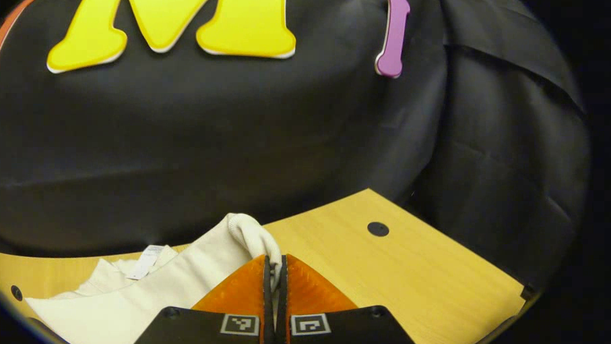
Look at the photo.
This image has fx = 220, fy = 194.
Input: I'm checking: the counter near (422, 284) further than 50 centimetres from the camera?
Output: no
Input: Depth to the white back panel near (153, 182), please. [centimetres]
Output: I can't answer that: there isn't a white back panel in the photo.
